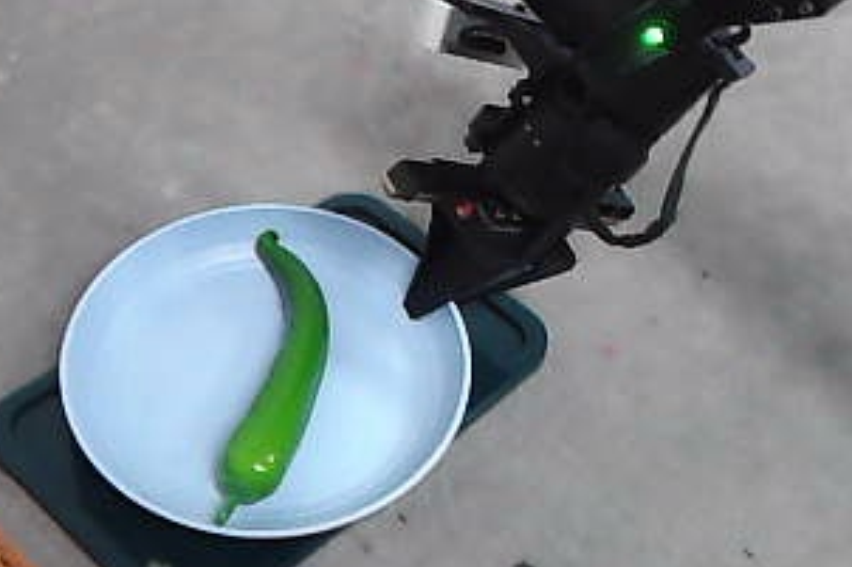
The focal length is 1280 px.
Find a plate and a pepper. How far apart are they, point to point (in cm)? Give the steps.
Plate: pixel (170, 337), depth ≈ 67.4 cm
Pepper: pixel (266, 441), depth ≈ 61.1 cm
Gap in the image plane ≈ 7.4 cm
Depth gap = 67.4 - 61.1 = 6.3 cm
Straight-line distance = √(gap in the image plane² + depth gap²) = √(7.4² + 6.3²) = 9.7 cm
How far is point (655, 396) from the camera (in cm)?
67.5
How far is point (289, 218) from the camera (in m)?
0.71
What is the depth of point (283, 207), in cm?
71.4
